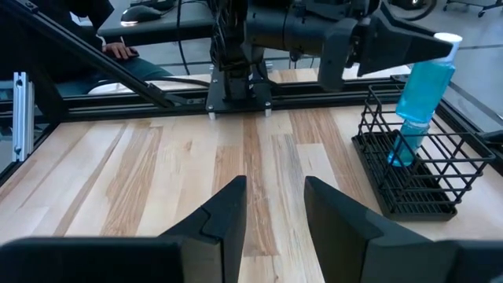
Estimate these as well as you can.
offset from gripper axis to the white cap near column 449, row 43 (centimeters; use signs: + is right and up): [+16.7, +5.9]
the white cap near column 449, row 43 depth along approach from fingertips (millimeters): 148
